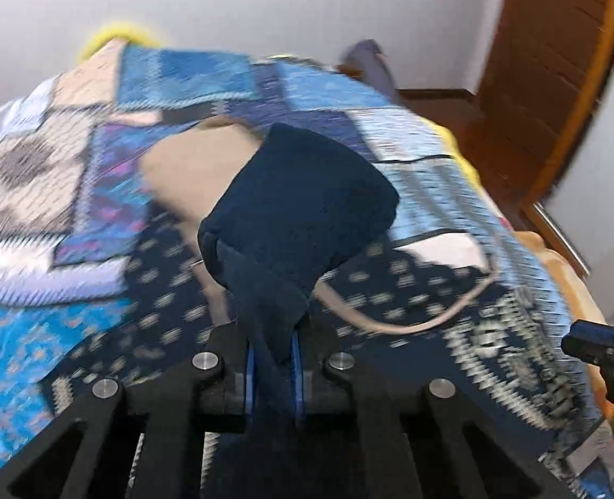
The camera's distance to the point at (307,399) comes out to 3 inches.
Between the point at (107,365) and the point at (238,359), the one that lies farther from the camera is the point at (107,365).
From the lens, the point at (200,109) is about 19 inches away.
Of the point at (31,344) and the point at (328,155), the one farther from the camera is the point at (31,344).
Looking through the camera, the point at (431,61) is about 64 inches away.
